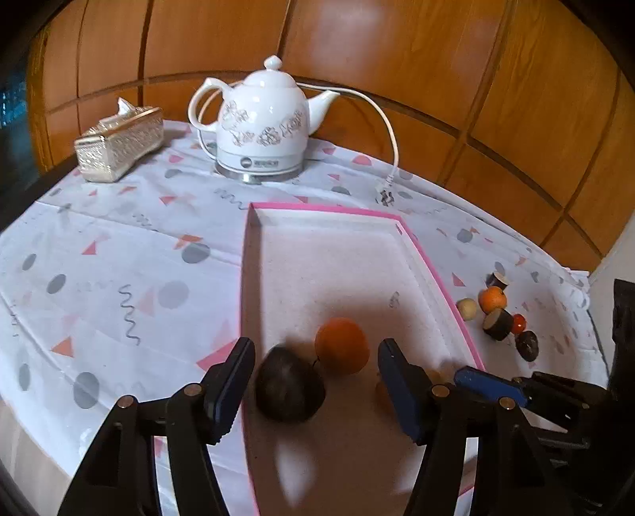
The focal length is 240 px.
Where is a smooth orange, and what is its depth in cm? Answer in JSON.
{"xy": [341, 345], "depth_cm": 14.7}
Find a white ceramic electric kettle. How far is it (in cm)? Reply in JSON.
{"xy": [264, 119], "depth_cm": 27.5}
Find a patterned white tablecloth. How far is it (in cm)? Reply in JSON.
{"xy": [119, 254], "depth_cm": 20.4}
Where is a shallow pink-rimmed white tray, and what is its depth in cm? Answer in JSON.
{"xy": [331, 271], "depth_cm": 24.2}
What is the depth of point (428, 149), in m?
0.40
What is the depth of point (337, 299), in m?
0.22
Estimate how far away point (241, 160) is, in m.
0.32
